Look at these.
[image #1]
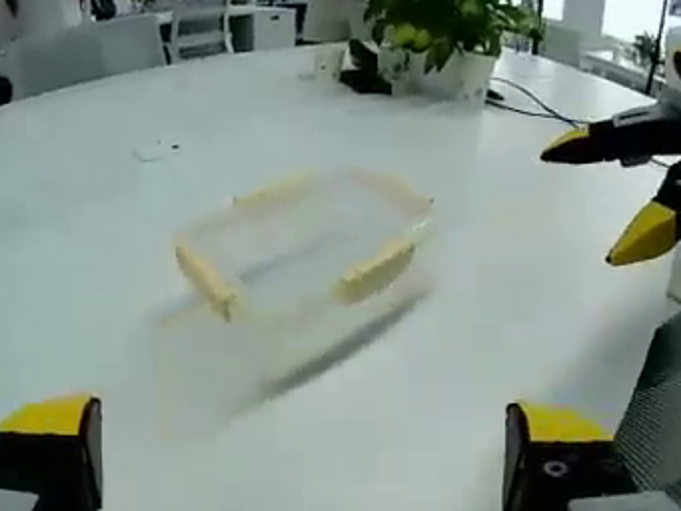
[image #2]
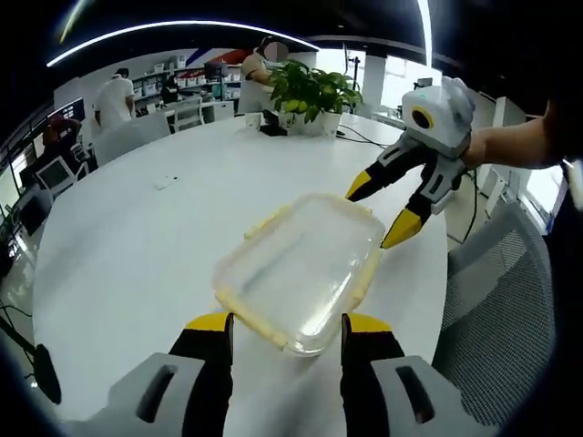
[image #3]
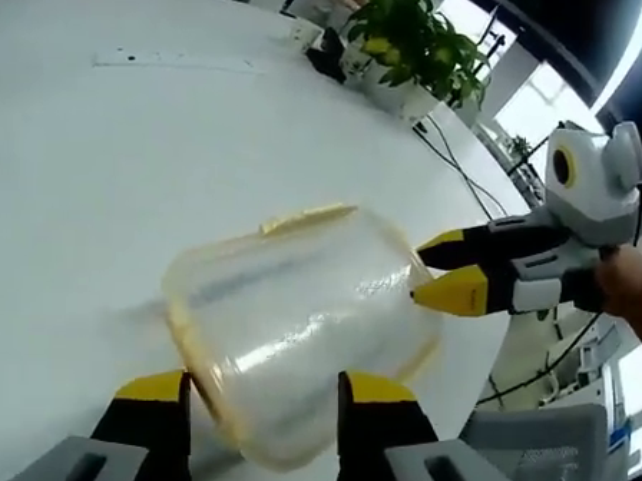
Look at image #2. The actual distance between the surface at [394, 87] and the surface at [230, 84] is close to 4320 millimetres.
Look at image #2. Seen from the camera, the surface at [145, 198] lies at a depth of 342 millimetres.
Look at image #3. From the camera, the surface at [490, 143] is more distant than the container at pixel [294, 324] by 2520 millimetres.
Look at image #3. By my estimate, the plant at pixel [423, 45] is 538 millimetres from the camera.
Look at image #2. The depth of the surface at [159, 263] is 223 millimetres.
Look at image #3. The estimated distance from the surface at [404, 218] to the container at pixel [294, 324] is 303 millimetres.
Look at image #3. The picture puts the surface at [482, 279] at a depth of 158 millimetres.
